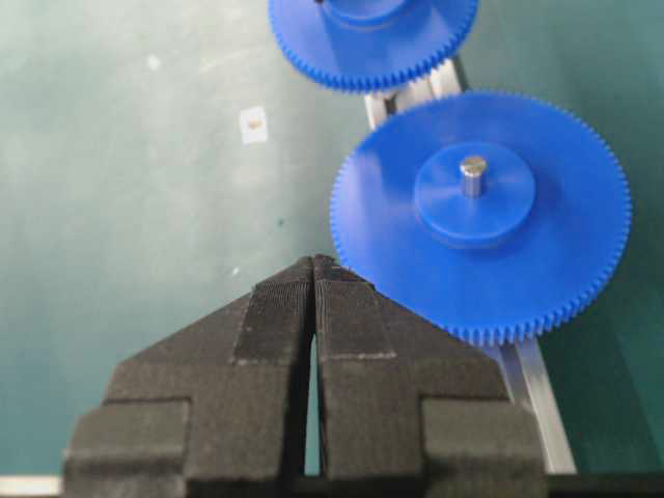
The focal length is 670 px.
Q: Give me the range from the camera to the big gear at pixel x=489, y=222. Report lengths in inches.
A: That's 12.5 in.
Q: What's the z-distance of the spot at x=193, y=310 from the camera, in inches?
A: Somewhere near 15.6 in.
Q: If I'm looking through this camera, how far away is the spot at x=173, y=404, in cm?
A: 8.1 cm or so.
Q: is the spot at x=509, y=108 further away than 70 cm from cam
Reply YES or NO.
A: NO
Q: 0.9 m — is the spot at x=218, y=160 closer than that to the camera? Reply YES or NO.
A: YES
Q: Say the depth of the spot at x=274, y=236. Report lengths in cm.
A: 41.1 cm from the camera.
